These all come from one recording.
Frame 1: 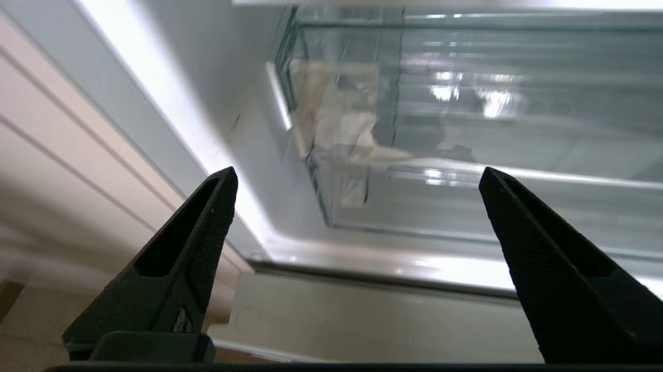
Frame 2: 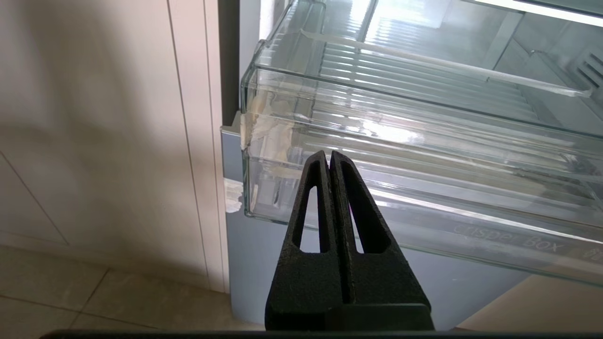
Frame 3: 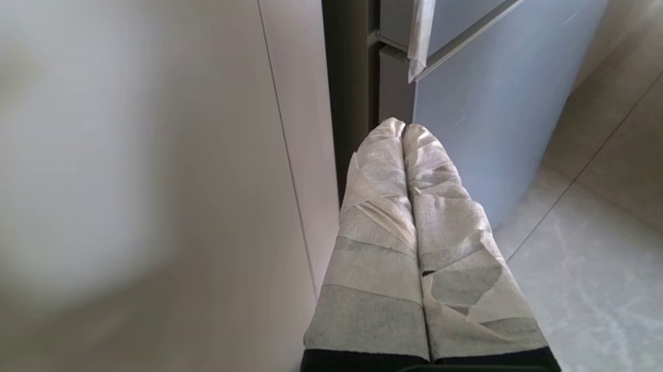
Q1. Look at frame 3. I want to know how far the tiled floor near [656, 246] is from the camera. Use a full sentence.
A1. The tiled floor near [656, 246] lies at roughly 118.4 centimetres from the camera.

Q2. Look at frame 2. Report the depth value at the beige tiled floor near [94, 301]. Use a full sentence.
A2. Seen from the camera, the beige tiled floor near [94, 301] lies at a depth of 99.4 centimetres.

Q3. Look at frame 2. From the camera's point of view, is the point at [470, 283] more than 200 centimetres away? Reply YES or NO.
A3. NO

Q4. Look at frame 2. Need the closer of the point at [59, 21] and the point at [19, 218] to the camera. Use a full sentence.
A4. Looking at the point at [59, 21] and the point at [19, 218], the camera sits closer to the point at [59, 21].

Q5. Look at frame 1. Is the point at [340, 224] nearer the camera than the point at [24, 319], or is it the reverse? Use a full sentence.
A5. Comparing how far the point at [340, 224] and the point at [24, 319] are from the camera, the nearer is the point at [340, 224].

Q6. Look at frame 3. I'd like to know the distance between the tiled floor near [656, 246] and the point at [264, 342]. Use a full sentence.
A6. The direct distance between the tiled floor near [656, 246] and the point at [264, 342] works out to 105.7 centimetres.

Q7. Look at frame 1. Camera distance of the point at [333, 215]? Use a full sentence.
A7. Looking through the camera, the point at [333, 215] is about 26.3 centimetres away.

